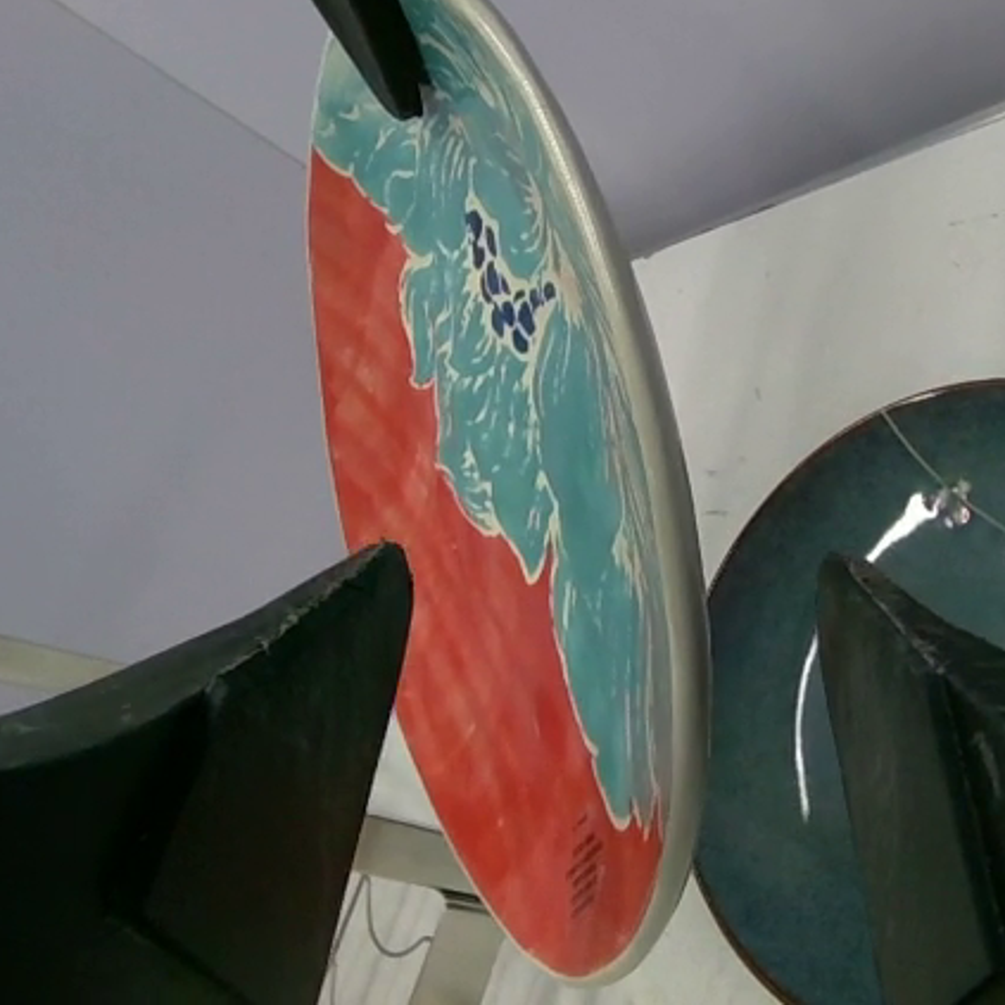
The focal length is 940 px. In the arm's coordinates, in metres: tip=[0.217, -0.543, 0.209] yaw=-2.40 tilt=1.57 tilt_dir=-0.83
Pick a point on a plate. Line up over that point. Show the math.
Plate: at (502, 433)
Where the gripper would land: (619, 553)
Offset right in the image ~ -0.041 m
Offset up in the image ~ 0.050 m
Image right, in the arm's axes = (cos(yaw), sin(yaw)) = (cos(-2.40), sin(-2.40)) = (-0.737, -0.675)
Image up, in the arm's axes = (-sin(yaw), cos(yaw)) = (0.675, -0.737)
Move = offset right * image right + offset up * image up = -0.041 * (-0.737, -0.675) + 0.050 * (0.675, -0.737) = (0.064, -0.009) m
Goal = tip + move = (0.217, -0.543) + (0.064, -0.009) = (0.281, -0.552) m
Distance to move = sqrt(0.064**2 + (-0.009)**2) = 0.065 m
Lined up before moving (within 0.02 m)? 0.065 >= 0.02, so no
